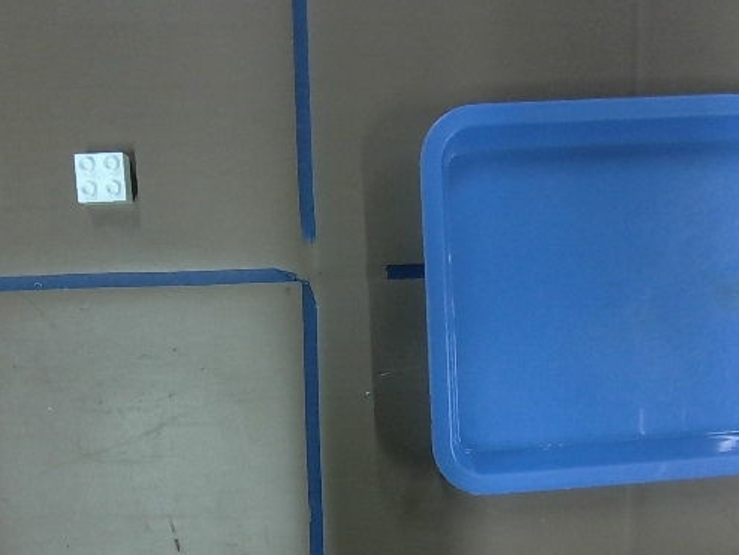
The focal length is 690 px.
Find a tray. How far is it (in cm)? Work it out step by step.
Location: (618, 243)
Opposite edges: (615, 99), (630, 481)
Size in pixels = √((630 - 615)² + (481 - 99)²) = 382 px
Physical size ≈ 26.5 cm
Distance from the camera = focal length × physical size / size in pixels = 690 × 26.5 / 382 = 47.9 cm
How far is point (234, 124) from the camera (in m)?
0.48
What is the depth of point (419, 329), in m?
0.51
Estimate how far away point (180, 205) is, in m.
0.49
